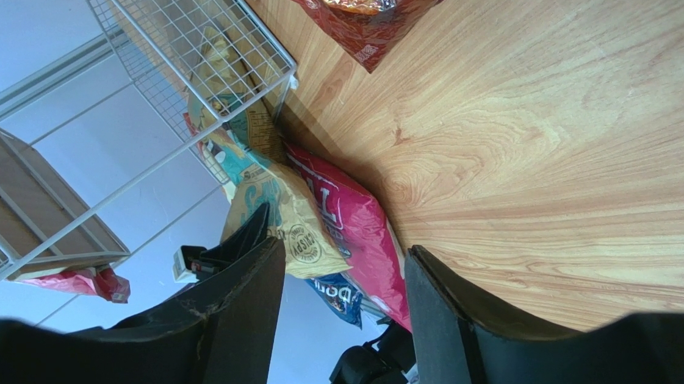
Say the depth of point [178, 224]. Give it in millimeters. 832
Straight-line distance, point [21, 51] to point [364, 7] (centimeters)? 76
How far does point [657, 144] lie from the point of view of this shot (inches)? 6
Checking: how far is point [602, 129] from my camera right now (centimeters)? 16
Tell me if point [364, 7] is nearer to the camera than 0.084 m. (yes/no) no
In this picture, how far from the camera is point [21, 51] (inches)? 26
